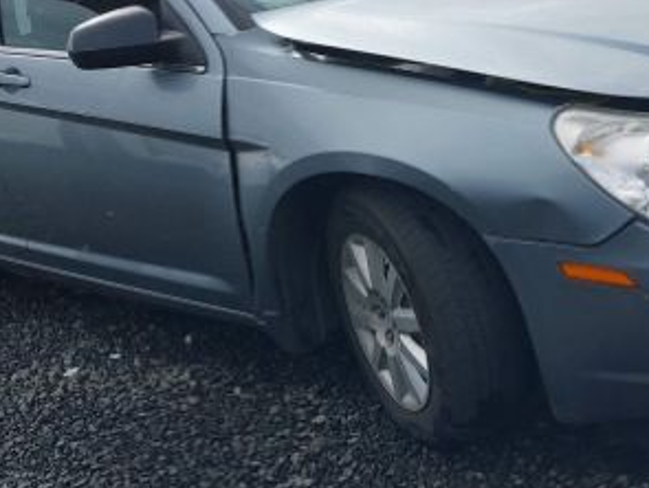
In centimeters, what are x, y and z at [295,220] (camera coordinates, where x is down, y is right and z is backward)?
(-6, -8, -345)

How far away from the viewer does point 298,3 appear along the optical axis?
3654 millimetres

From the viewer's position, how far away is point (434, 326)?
308 cm

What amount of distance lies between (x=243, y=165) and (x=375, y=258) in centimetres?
47

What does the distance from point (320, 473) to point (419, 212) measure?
844mm

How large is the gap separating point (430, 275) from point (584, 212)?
0.45 meters

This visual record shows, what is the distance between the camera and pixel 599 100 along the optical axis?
2.83 metres

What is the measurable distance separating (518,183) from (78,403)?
2017mm

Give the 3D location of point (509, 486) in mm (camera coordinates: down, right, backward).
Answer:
(623, 474, -3205)

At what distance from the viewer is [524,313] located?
9.72ft

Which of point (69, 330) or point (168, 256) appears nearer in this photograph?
point (168, 256)

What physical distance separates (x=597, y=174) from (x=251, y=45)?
3.72ft

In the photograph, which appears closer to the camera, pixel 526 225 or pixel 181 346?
pixel 526 225

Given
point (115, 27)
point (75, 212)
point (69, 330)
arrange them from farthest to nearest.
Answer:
point (69, 330) > point (75, 212) > point (115, 27)

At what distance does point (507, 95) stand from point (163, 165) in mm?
1188

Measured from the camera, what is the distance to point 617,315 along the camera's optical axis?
280 centimetres

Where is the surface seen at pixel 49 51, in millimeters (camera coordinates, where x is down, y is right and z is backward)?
(-623, -888, -4110)

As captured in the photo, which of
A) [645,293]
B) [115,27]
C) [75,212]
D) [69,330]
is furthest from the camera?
[69,330]

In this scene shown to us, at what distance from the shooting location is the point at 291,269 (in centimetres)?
354

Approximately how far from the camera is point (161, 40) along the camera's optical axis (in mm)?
3561

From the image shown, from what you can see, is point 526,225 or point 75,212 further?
point 75,212

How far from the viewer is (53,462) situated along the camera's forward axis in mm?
3885

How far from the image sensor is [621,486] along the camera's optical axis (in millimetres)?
3091
